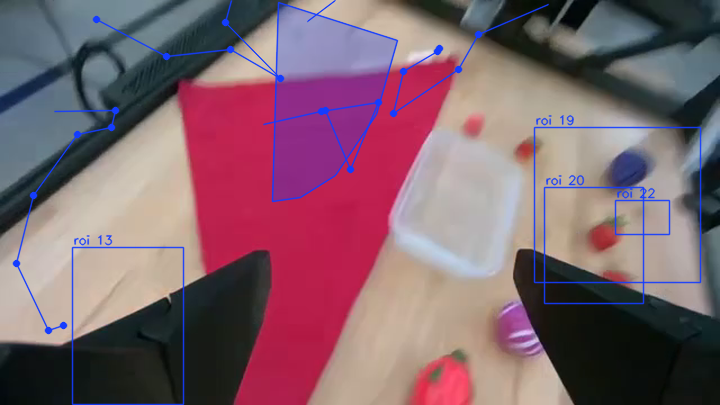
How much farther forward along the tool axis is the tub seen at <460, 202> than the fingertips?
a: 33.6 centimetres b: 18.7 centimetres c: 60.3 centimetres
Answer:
a
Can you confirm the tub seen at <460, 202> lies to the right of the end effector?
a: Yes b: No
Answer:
a
